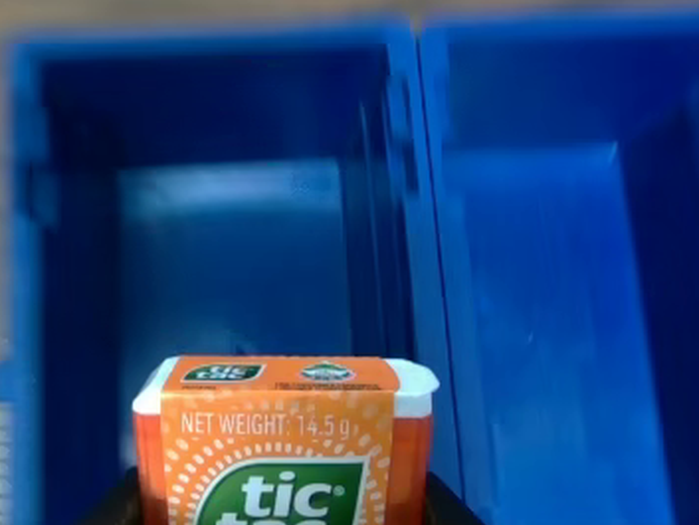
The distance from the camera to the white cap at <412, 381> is 7.8 cm.
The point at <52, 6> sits 23.7 cm from the camera.
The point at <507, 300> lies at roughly 23.1 cm from the camera.
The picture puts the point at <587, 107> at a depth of 20.6 cm.
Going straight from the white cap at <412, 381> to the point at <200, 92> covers 12.0 cm.
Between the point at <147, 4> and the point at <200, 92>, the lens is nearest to the point at <200, 92>.
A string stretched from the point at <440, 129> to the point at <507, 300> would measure 9.6 cm.
